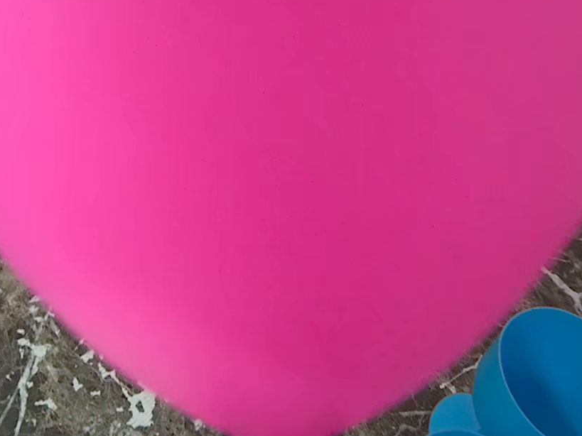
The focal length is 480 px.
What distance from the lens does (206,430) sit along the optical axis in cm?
43.5

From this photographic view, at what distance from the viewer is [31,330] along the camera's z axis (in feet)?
1.53

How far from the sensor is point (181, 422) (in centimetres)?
43.7

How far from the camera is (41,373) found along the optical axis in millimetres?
448

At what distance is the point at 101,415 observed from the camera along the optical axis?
435mm

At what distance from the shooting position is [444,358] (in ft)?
0.23

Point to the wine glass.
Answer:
(264, 62)

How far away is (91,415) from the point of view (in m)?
0.43
